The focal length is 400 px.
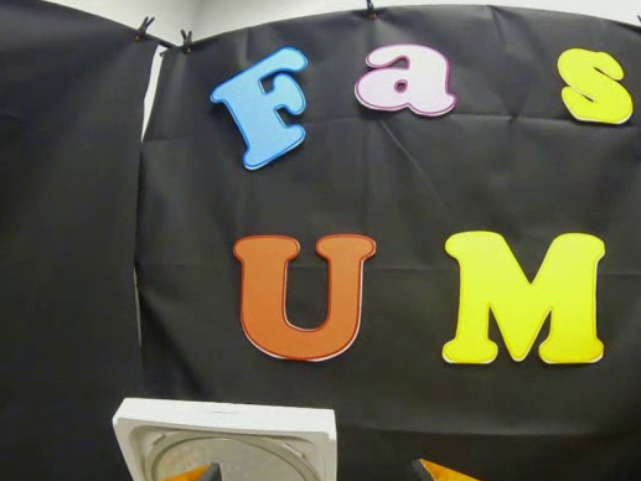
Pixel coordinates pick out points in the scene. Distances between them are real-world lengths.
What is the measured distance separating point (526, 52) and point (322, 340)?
2.834 ft

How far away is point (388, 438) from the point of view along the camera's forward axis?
693 millimetres

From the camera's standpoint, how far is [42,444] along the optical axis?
0.573m

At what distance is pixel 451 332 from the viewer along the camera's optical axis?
2.335 ft

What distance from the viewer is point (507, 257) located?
703mm

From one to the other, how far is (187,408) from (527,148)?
0.779m

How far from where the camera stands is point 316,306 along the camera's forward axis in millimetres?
799

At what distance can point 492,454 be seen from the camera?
0.624m

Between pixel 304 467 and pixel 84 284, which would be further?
pixel 84 284

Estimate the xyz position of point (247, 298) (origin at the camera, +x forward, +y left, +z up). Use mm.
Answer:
(834, 158, -139)

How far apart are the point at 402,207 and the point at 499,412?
1.650ft

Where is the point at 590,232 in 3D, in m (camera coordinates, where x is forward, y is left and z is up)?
(0.653, -0.531, 0.039)

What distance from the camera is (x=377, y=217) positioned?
0.793 m

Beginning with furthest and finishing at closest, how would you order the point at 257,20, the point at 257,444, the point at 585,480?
the point at 257,20 > the point at 585,480 > the point at 257,444

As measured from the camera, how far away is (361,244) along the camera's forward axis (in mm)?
792

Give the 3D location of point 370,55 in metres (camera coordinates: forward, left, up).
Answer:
(0.832, -0.110, 0.499)

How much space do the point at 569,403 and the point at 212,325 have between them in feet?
2.585

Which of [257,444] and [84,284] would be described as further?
[84,284]

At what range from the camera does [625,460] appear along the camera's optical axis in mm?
531

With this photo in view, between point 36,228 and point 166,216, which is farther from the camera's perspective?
point 166,216

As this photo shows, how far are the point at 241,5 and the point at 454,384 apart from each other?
127.5 centimetres

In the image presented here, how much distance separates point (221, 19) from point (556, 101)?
3.040 ft

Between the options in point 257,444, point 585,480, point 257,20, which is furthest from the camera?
point 257,20
